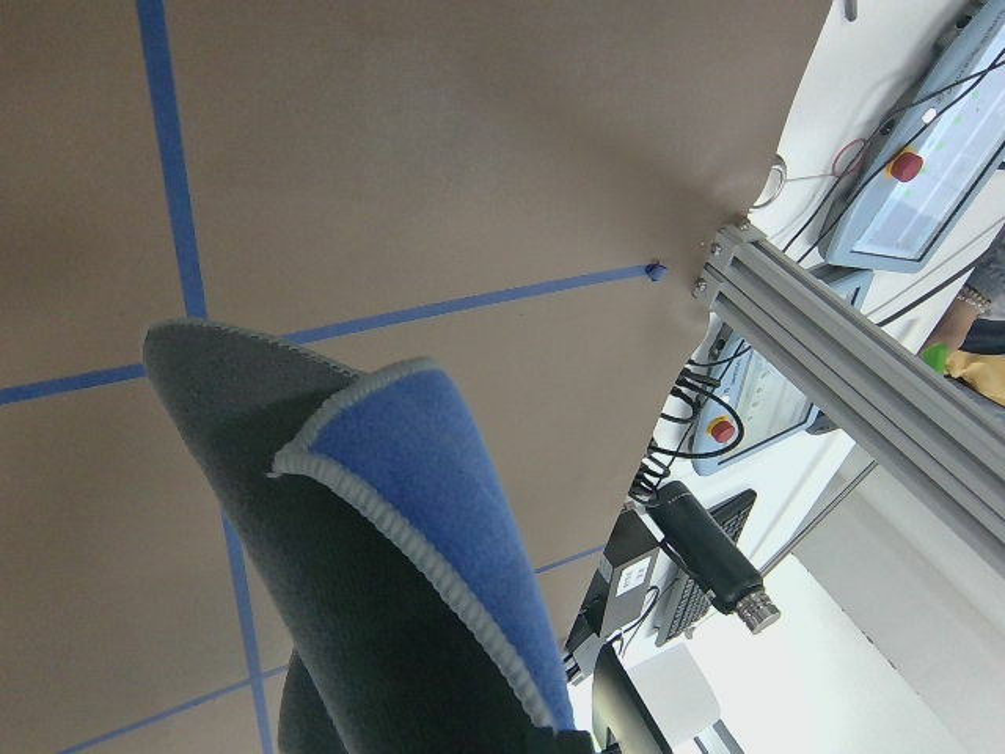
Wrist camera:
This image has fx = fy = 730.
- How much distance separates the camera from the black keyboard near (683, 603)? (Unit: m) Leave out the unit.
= 1.382
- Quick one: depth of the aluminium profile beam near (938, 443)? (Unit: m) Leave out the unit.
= 0.436
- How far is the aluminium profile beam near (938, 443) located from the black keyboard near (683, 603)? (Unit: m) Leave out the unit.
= 1.024
